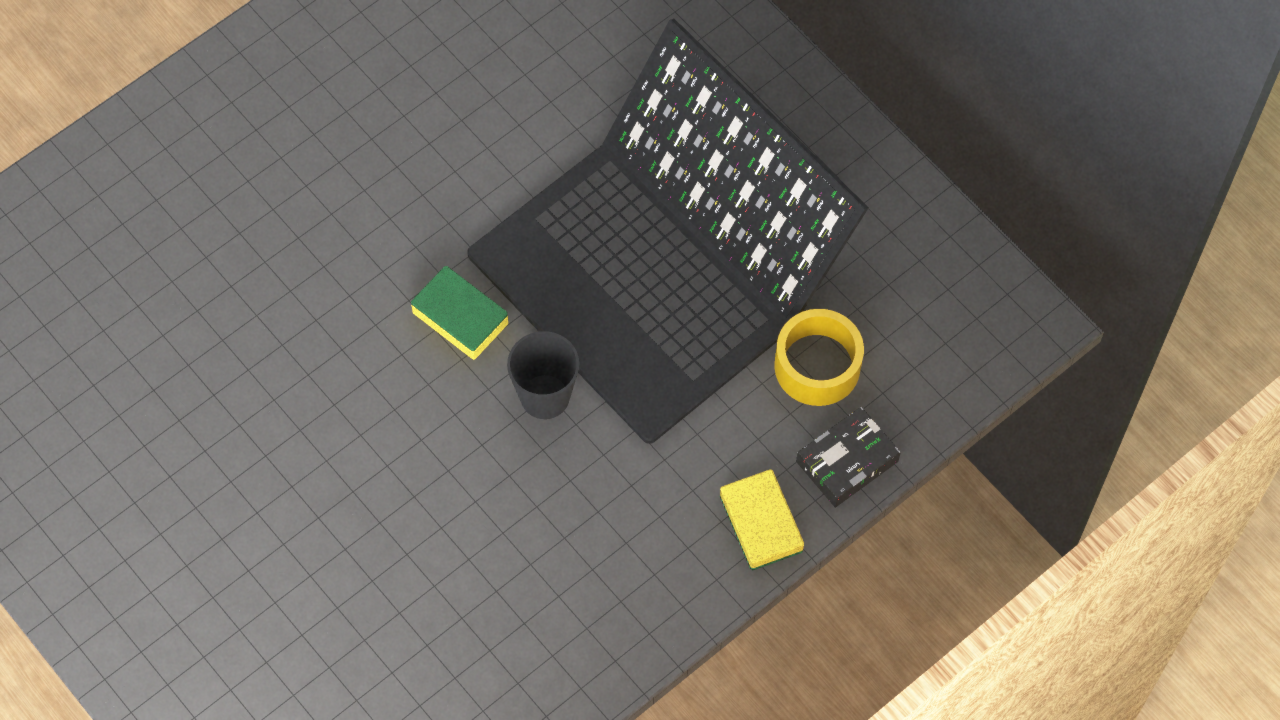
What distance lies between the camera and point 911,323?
3.111 meters

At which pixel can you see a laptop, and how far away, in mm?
(674, 240), 3136 mm

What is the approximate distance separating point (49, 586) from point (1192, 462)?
1.194 meters

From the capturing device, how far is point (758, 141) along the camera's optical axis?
303.8cm

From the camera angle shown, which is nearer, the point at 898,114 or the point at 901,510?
the point at 898,114

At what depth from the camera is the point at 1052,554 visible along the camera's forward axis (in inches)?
155.80

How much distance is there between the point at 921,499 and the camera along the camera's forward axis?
399.0 cm

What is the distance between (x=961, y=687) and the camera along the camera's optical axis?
2640mm

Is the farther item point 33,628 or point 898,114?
point 898,114

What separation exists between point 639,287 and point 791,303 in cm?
17.0

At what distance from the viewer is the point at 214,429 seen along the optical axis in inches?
120.16

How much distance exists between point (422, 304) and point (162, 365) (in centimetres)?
29.1

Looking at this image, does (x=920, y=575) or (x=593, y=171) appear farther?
(x=920, y=575)

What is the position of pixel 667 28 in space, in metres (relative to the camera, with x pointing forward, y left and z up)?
(3.073, -0.030, 0.360)

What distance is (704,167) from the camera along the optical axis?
309.9cm

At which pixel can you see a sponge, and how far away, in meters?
(459,312), 3.081 meters

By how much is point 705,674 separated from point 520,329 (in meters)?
0.932

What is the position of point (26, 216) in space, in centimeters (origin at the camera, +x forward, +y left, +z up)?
(315.6, 68.5, 16.0)

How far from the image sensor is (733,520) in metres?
2.990
